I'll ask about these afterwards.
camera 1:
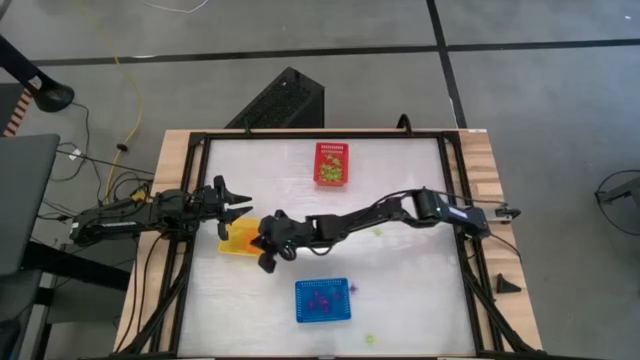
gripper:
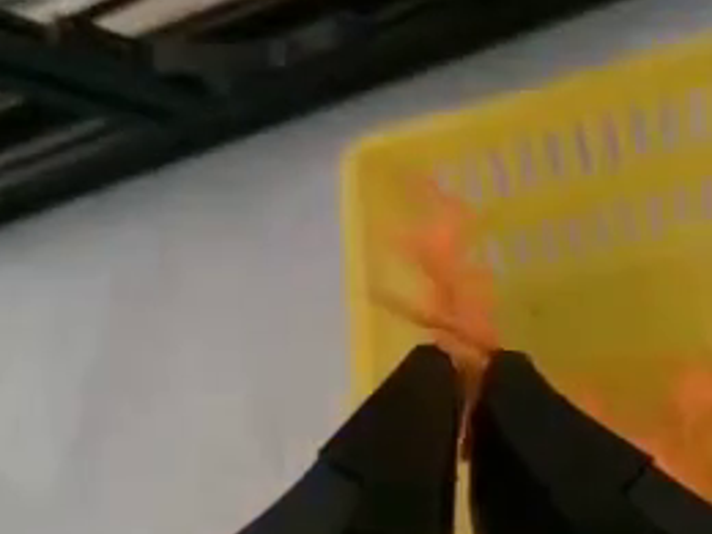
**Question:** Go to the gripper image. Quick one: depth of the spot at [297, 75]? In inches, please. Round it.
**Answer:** 12 inches

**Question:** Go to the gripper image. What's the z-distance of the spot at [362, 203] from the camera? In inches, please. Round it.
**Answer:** 8 inches

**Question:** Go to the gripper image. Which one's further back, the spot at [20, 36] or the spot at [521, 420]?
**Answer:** the spot at [20, 36]

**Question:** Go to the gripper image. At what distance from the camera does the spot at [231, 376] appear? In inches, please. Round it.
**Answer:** 10 inches

